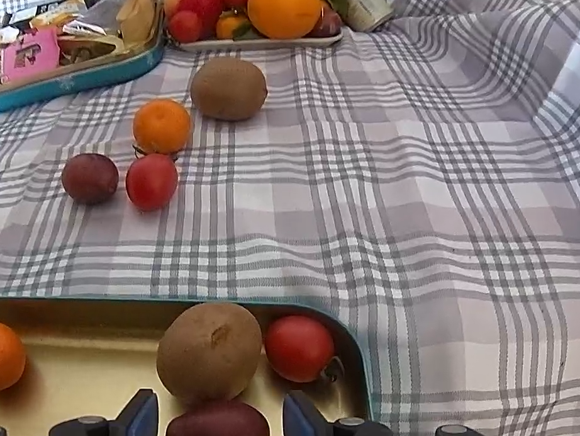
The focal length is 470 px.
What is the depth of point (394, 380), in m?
0.225
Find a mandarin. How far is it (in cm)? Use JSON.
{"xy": [161, 126], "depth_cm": 32.2}
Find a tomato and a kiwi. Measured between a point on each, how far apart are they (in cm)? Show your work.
Tomato: at (300, 348), depth ≈ 22.7 cm
Kiwi: at (210, 351), depth ≈ 20.7 cm
Gap across the image ≈ 4.3 cm
Depth gap = 22.7 − 20.7 = 2.0 cm
Total distance = √(gap across the image² + depth gap²) = √(4.3² + 2.0²) = 4.7 cm
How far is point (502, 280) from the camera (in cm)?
24.0
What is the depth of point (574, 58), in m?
0.229
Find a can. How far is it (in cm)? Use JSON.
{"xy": [356, 2], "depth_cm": 46.2}
